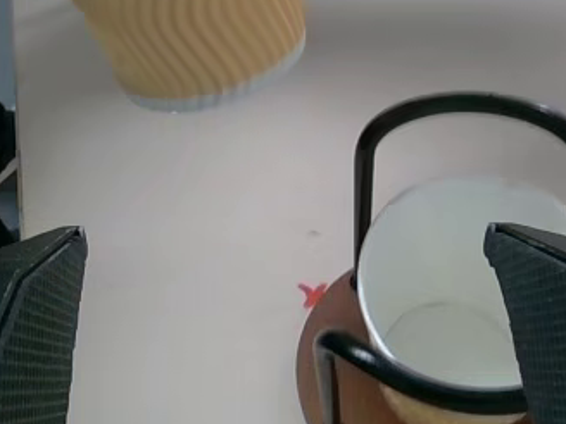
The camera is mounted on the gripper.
[request] Nearer to camera: point [73, 281], or point [477, 311]?
[reply] point [73, 281]
[request] Estimate how far from the lens point [440, 183] is. Measure in m.
[reply] 0.222
[request] What distance separates point [73, 281] from point [40, 376], in m?
[reply] 0.021
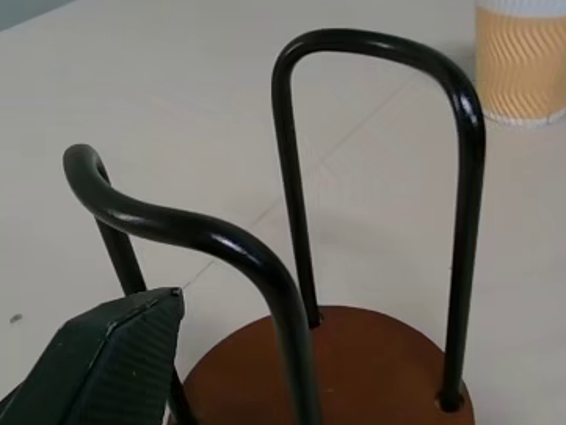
[request] Nearer to camera: point [337, 171], or point [206, 341]?
[reply] point [206, 341]
[request] Estimate how far from the lens point [405, 363] is. Measure in m.
[reply] 0.221
[request] What distance separates point [206, 341] from point [337, 171], in m?
[reply] 0.137
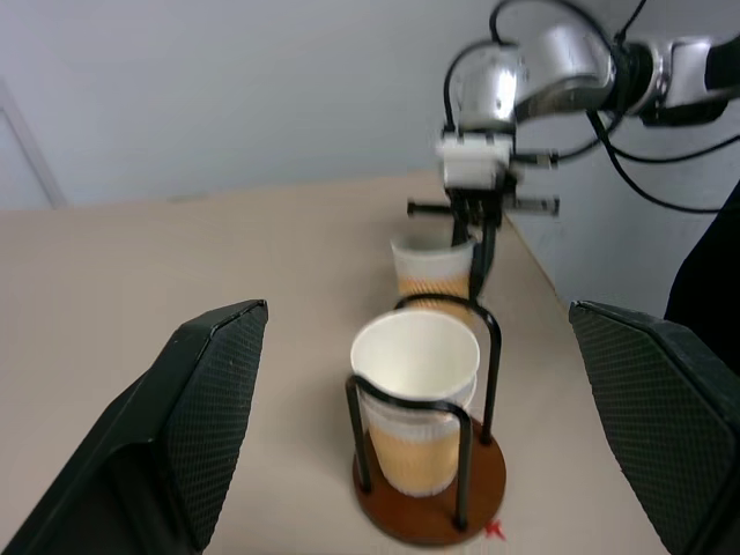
[request] Nearer to camera: point [84, 454], or point [427, 288]?
[reply] point [84, 454]
[request] Estimate how far from the lens point [19, 197] is. Measure in m.
[reply] 0.888
[request] What distance separates point [427, 288] from point [202, 512], in m?
[reply] 0.325
